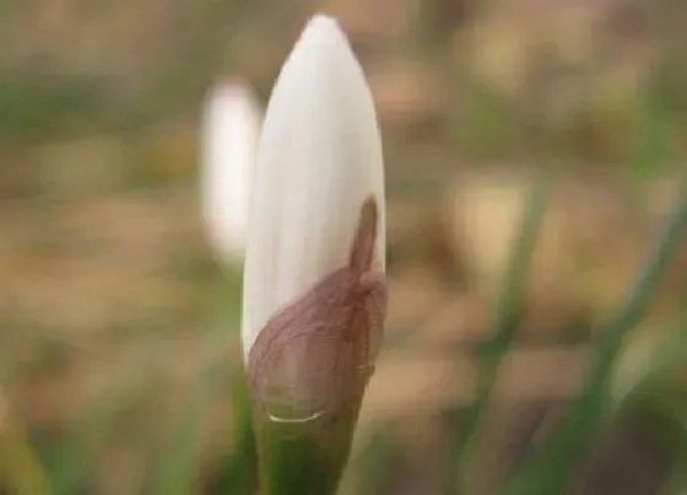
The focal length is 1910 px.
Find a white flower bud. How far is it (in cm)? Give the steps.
Position in the image: (310, 176)
Opposite edges: (247, 360), (335, 21)
Apparent span = √((335 - 247)² + (360 - 21)²) = 350 px
Physical span ≈ 2.3 cm
Distance = focal length · physical span / apparent span = 1910 · 2.3 / 350 = 12.6 cm
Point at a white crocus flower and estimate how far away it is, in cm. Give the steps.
Position in the image: (315, 263)
Opposite edges: (301, 491), (326, 20)
Apparent span = √((326 - 301)² + (491 - 20)²) = 472 px
Physical span ≈ 3.2 cm
Distance = focal length · physical span / apparent span = 1910 · 3.2 / 472 = 12.9 cm
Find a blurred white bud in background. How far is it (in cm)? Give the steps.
Position in the image: (227, 166)
Opposite edges: (227, 264), (232, 80)
Apparent span = √((232 - 227)² + (264 - 80)²) = 184 px
Physical span ≈ 1.7 cm
Distance = focal length · physical span / apparent span = 1910 · 1.7 / 184 = 17.6 cm
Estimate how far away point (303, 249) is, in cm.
12.9
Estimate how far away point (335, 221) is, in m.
0.128
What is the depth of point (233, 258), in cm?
17.2
